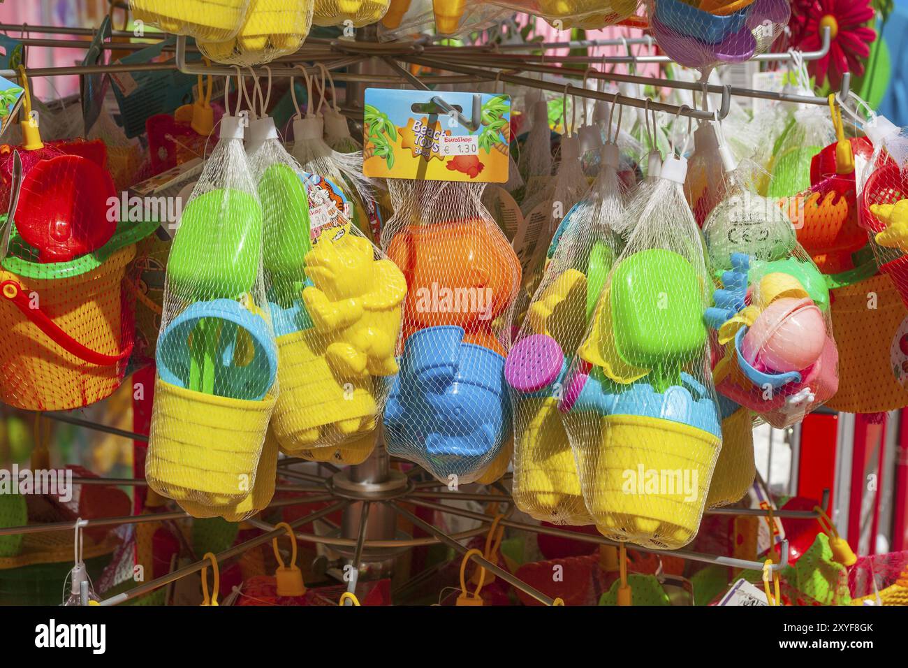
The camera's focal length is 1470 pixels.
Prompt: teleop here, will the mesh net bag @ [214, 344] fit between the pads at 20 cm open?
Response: yep

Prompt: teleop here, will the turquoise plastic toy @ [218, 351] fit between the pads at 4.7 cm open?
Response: nope

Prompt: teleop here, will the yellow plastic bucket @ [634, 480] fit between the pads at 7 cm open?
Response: nope

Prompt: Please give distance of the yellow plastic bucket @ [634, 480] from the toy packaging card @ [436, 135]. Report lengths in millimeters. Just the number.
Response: 360

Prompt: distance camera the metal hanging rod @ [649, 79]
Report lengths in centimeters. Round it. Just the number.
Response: 145

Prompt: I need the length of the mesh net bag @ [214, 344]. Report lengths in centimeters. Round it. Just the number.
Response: 35

